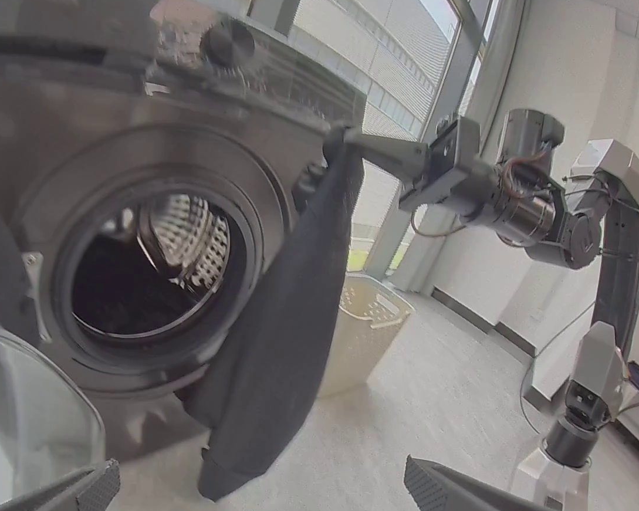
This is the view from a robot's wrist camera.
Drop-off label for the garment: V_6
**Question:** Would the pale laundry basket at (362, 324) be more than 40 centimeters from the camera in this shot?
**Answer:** Yes

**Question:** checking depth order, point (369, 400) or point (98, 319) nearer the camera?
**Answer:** point (98, 319)

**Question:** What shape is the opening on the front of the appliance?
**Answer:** Round

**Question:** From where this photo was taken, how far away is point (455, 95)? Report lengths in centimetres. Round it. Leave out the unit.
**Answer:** 191

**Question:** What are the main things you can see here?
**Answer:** Washing machine, robot arm, dark cloth, basket, window

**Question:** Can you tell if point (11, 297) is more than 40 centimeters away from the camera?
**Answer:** No

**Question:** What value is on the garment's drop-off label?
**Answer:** V_6

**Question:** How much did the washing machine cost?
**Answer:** I can't tell its price from the photo.

